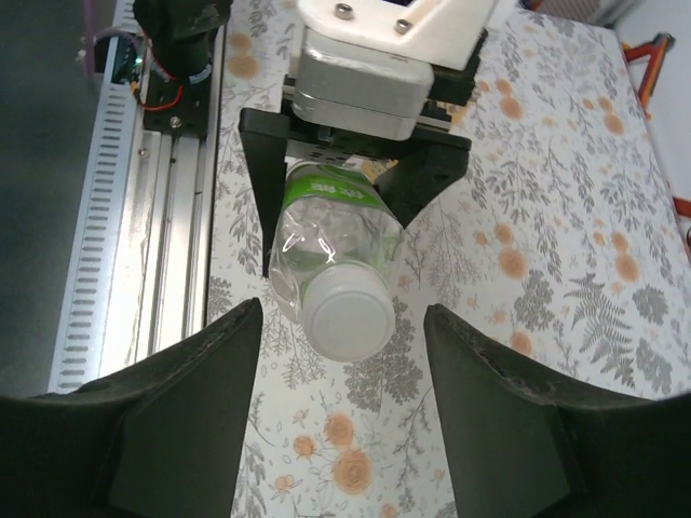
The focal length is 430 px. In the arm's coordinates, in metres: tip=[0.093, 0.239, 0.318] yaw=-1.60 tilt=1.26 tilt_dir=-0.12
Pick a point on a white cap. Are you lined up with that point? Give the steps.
White cap: at (348, 312)
Spot straight below the gripper: (342, 311)
Error right in the image: about 0.000 m
Error up in the image: about -0.002 m
Image right, in the arm's axes = (cos(yaw), sin(yaw)) = (cos(-1.60), sin(-1.60)) = (-0.029, -1.000)
Image up, in the arm's axes = (-sin(yaw), cos(yaw)) = (1.000, -0.029)
Move = error right * image right + error up * image up = 0.000 * (-0.029, -1.000) + (-0.002) * (1.000, -0.029) = (-0.002, 0.000) m
New position = tip + move = (0.093, 0.239) + (-0.002, 0.000) = (0.091, 0.239) m
Distance to move = sqrt((-0.002)^2 + 0.000^2) = 0.002 m
Lined up (within 0.02 m)? 0.002 < 0.02, so yes
